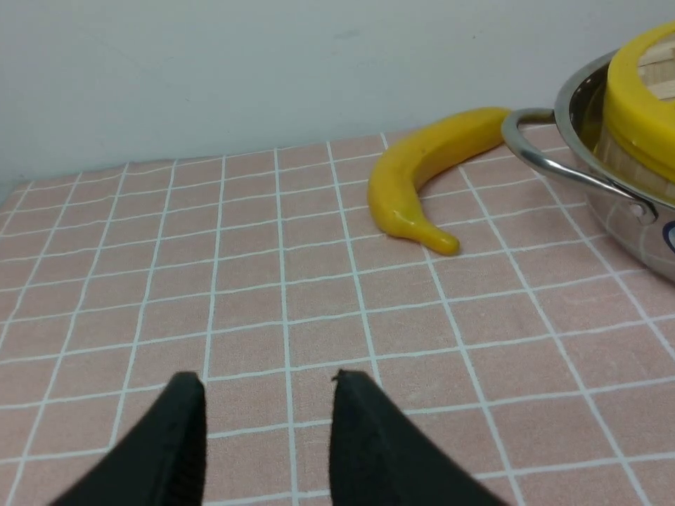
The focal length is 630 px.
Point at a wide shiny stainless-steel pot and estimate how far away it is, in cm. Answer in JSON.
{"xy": [654, 225], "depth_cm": 31.2}
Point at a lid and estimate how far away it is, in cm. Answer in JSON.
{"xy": [654, 90], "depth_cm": 33.2}
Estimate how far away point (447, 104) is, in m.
0.544
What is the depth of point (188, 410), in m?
0.098
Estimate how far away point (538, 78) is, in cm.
52.8
